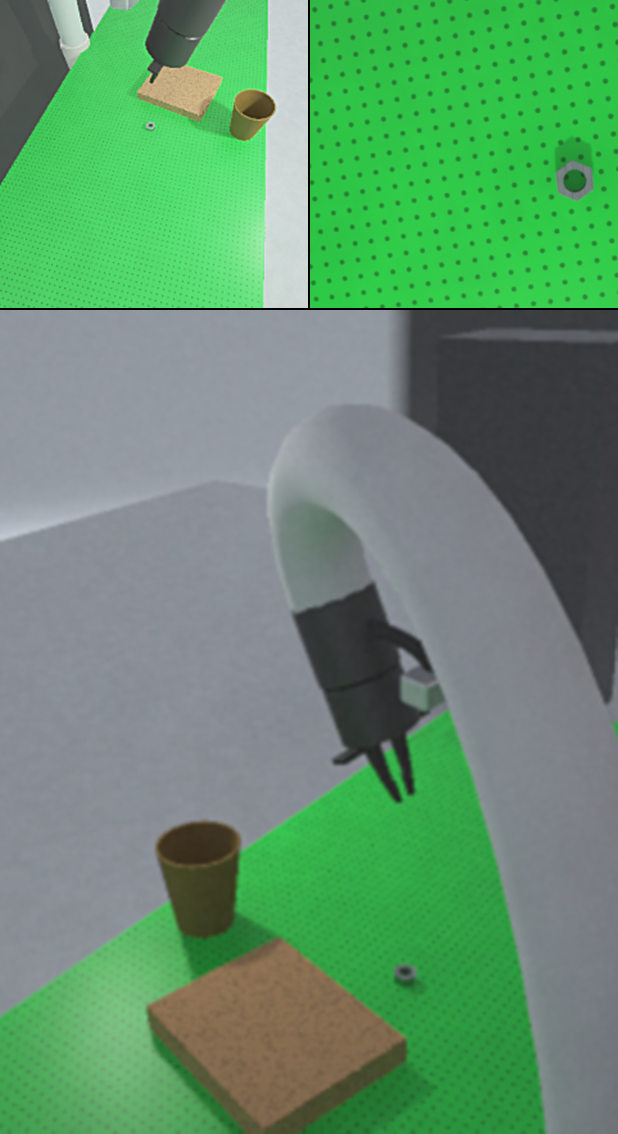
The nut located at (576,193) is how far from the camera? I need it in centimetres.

around 27.2 cm

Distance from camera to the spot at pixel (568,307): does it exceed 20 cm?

yes

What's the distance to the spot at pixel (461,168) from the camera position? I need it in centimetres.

around 29.3 cm

